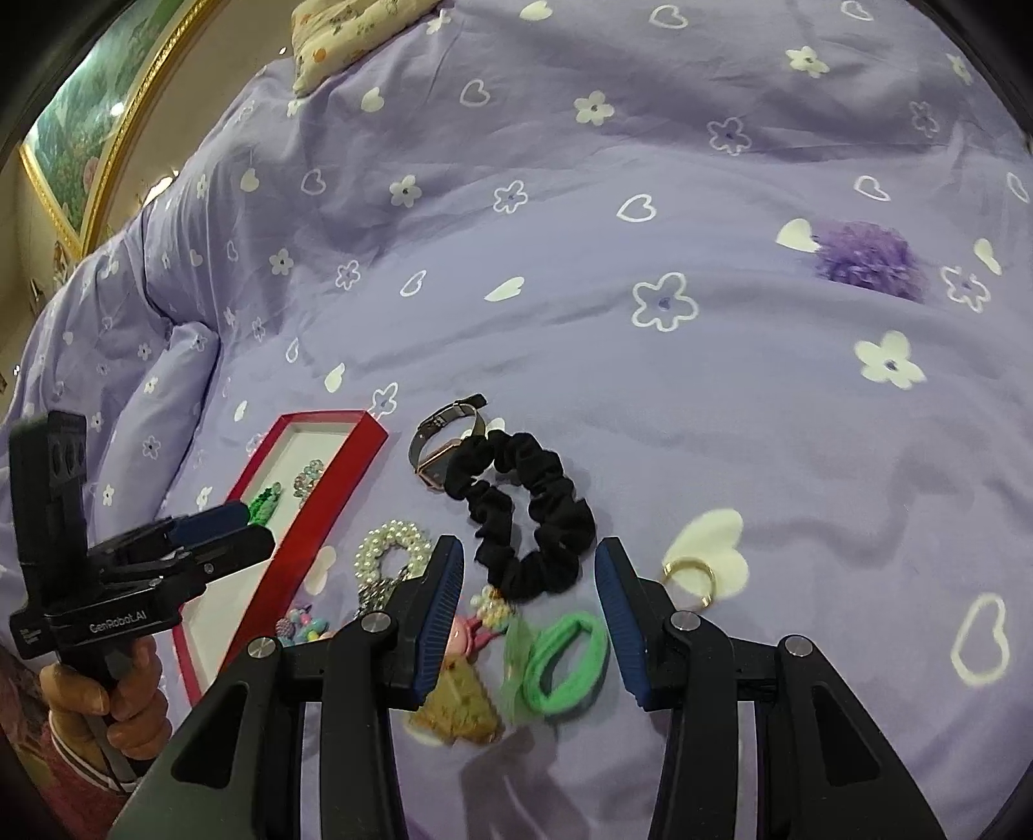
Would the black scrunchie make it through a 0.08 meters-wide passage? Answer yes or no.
yes
